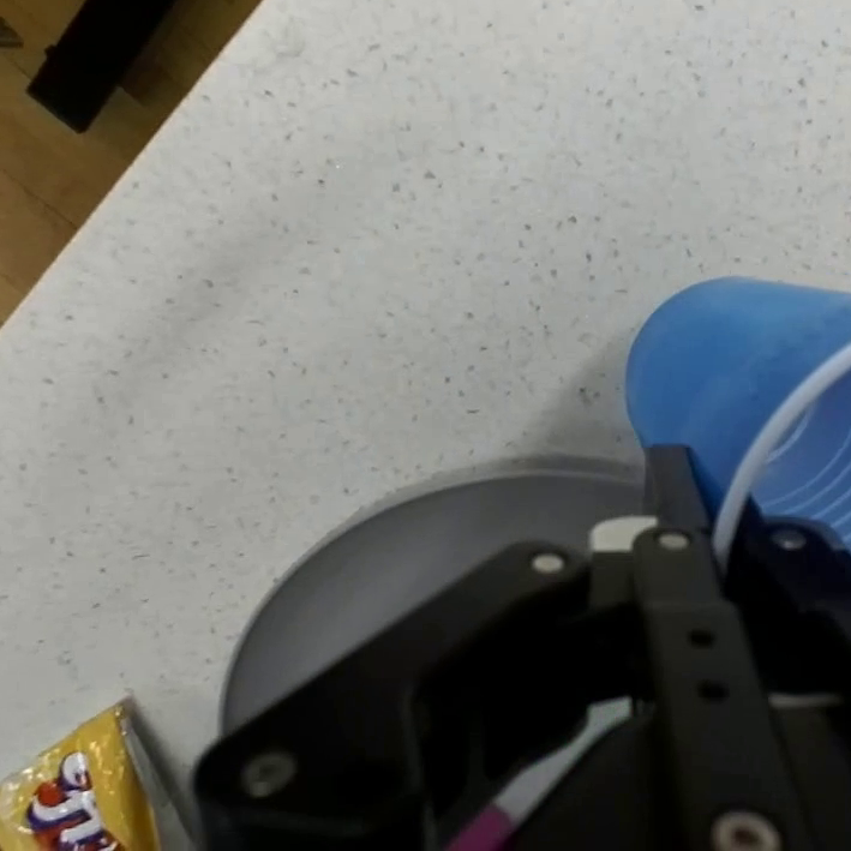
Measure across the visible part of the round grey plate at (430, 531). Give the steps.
Actual span ≈ 16.7 cm
Edge pixels: (236, 651), (606, 463)
Apparent span = √((606 − 236)² + (651 − 463)²) = 415 px
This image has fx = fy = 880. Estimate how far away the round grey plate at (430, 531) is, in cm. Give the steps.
Distance = focal length × actual span ÷ apparent span = 880 × 16.7 ÷ 415 = 35.4 cm
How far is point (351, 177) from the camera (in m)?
0.300
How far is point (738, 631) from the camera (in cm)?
9.7
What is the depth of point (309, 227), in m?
0.305
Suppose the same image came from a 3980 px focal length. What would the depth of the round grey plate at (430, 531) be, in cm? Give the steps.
Distance = focal length × actual span ÷ apparent span = 3980 × 16.7 ÷ 415 = 160.2 cm
